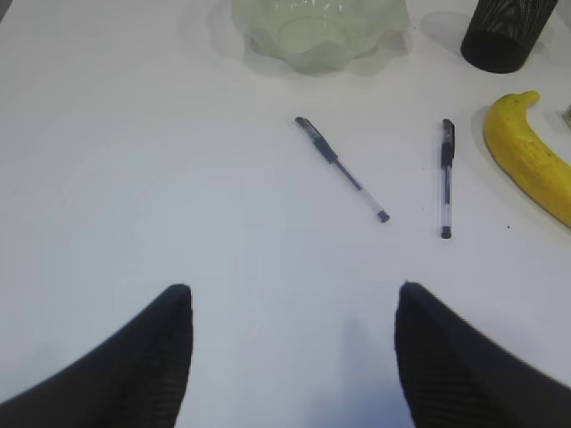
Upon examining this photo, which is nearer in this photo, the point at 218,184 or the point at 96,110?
the point at 218,184

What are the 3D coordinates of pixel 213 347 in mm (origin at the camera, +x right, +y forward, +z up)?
(-54, 332, -111)

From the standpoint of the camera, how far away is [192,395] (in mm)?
311

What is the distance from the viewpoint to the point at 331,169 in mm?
439

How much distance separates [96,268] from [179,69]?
0.27 meters

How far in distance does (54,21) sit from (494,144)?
1.822ft

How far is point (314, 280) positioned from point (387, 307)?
0.06 meters

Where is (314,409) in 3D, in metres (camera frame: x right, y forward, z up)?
(0.020, 0.307, -0.146)

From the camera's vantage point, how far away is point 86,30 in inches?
22.25

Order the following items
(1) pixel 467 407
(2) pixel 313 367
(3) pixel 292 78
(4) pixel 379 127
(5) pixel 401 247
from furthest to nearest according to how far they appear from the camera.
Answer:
(3) pixel 292 78, (4) pixel 379 127, (5) pixel 401 247, (2) pixel 313 367, (1) pixel 467 407

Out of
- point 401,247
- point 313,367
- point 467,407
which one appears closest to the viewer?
point 467,407

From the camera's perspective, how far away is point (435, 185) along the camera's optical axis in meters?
0.43

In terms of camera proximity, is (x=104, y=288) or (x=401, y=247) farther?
(x=401, y=247)

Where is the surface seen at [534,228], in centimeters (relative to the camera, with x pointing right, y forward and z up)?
(22.7, 40.4, -2.7)

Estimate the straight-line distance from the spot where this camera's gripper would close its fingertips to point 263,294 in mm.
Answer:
243

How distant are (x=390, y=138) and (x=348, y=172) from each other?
0.228ft

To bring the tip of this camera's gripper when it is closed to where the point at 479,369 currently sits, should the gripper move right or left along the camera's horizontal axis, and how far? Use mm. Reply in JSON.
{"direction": "right", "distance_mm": 32}

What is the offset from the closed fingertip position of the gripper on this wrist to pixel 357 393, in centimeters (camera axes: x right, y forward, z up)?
(4.9, 19.4, -10.6)

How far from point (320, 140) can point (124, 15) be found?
0.34 meters

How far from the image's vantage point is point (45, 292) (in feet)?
1.16

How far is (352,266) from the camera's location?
0.38 meters

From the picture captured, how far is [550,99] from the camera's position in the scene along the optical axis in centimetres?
51.7

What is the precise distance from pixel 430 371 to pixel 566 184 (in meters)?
0.37

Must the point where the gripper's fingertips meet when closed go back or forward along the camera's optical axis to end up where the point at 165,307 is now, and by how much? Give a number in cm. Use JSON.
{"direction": "back", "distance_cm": 2.0}

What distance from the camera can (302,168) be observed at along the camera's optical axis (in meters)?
0.44

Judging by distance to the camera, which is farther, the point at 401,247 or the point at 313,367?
the point at 401,247

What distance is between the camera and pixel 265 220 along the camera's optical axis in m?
0.40
